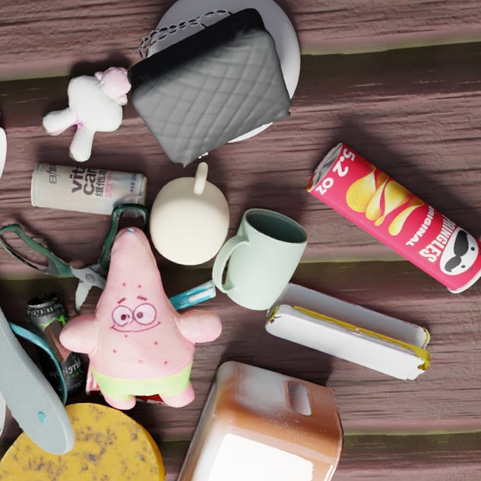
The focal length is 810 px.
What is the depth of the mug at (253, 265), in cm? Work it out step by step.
Endpoints: (285, 215), (233, 302)
Real span ≈ 12.2 cm
Span in the image = sqrt((285 - 233)^2 + (302 - 215)^2) = 101 px
Distance from the camera = focal length * real span / span in the image = 810 * 12.2 / 101 = 97.8 cm
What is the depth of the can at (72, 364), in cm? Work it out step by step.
Endpoints: (38, 295), (76, 395)
Real span ≈ 14.0 cm
Span in the image = sqrt((76 - 38)^2 + (395 - 295)^2) = 107 px
Distance from the camera = focal length * real span / span in the image = 810 * 14.0 / 107 = 106.0 cm
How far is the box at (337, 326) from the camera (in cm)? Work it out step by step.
Endpoints: (270, 308), (429, 361)
Real span ≈ 21.3 cm
Span in the image = sqrt((429 - 270)^2 + (361 - 308)^2) = 168 px
Distance from the camera = focal length * real span / span in the image = 810 * 21.3 / 168 = 102.7 cm
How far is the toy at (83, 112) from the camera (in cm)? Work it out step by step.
Endpoints: (119, 66), (54, 135)
Real span ≈ 11.2 cm
Span in the image = sqrt((119 - 54)^2 + (135 - 66)^2) = 95 px
Distance from the camera = focal length * real span / span in the image = 810 * 11.2 / 95 = 95.5 cm
